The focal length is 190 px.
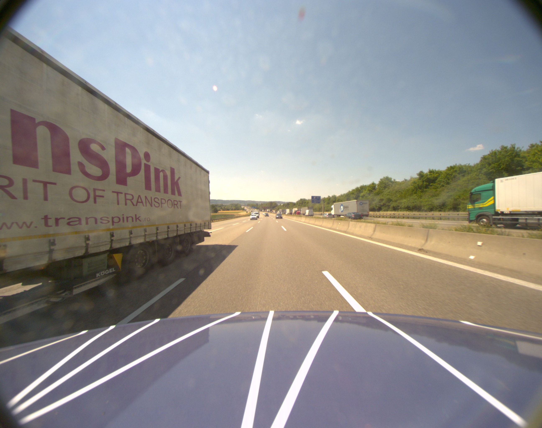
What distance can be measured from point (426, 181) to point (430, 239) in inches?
2239

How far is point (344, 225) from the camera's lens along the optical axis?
14.7 m

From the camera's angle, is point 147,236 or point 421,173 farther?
point 421,173

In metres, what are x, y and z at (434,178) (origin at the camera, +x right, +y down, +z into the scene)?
(42.13, -9.79, 49.31)

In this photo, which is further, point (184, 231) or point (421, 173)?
point (421, 173)

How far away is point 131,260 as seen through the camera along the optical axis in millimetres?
4501

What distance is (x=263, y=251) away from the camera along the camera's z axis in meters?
8.50

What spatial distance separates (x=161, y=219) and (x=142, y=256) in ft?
3.95

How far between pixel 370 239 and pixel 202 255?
8.75 meters

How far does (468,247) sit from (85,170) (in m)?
9.38

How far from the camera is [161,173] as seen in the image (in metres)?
5.82

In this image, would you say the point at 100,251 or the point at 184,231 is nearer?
the point at 100,251

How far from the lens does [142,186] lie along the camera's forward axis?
16.2 feet

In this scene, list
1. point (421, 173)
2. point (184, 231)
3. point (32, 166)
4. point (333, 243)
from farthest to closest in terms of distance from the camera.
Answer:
point (421, 173)
point (333, 243)
point (184, 231)
point (32, 166)

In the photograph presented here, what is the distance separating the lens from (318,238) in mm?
12246

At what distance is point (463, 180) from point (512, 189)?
3526 centimetres

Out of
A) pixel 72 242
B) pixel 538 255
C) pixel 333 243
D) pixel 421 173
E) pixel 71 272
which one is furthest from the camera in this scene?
pixel 421 173

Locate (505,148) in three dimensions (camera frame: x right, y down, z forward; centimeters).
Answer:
(4393, -1265, 3588)

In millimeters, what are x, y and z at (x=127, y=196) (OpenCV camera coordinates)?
(-3351, -442, 4405)

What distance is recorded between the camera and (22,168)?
101 inches

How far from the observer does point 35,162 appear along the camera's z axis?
271 centimetres

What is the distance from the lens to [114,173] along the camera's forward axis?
13.3ft

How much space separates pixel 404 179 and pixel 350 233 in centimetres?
8518
